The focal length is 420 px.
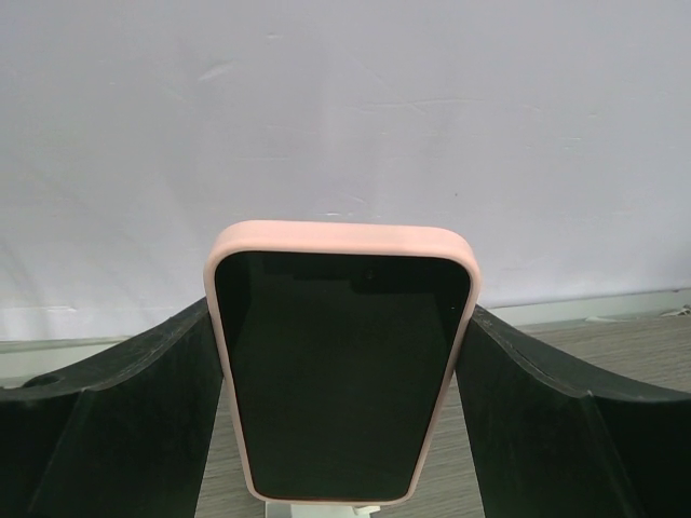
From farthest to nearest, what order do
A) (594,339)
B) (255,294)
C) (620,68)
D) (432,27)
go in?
(594,339), (620,68), (432,27), (255,294)

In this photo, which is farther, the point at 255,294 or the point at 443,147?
the point at 443,147

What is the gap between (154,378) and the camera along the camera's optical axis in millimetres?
92

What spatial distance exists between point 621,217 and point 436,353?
0.304m

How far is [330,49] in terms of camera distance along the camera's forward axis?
0.209 m

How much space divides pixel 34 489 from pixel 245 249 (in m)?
0.059

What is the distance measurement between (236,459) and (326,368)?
0.207m

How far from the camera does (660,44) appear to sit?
226 mm

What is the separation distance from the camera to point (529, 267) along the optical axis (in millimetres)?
389

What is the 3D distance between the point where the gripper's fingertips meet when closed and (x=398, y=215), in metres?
0.179

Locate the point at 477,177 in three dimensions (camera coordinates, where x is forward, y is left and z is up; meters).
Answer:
(0.297, -0.092, 0.057)

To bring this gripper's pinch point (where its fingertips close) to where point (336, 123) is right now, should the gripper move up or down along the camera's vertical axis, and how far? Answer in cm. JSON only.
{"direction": "up", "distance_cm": 9.7}

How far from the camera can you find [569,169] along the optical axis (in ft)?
0.983

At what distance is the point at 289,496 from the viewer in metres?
0.180

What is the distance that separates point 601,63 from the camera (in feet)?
0.755

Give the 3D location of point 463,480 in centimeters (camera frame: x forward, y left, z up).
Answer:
(30.1, -8.4, -16.0)

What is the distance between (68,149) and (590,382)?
274mm

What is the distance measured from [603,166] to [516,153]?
70 mm

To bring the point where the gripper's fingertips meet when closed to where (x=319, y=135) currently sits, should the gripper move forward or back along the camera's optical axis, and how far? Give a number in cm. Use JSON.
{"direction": "forward", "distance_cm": 10.3}

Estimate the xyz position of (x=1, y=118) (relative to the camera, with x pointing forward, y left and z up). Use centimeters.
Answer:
(21.8, 18.0, 7.3)

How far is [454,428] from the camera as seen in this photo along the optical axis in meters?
0.324

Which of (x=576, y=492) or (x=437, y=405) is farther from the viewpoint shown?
(x=437, y=405)

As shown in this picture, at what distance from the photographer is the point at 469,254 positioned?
4.21 inches

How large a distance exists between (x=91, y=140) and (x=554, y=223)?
1.105 feet

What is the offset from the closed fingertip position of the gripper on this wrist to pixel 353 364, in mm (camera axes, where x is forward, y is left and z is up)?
(-20, -5, -14)

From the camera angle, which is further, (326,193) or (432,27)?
(326,193)

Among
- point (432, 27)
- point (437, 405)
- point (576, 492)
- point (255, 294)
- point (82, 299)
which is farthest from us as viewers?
point (82, 299)
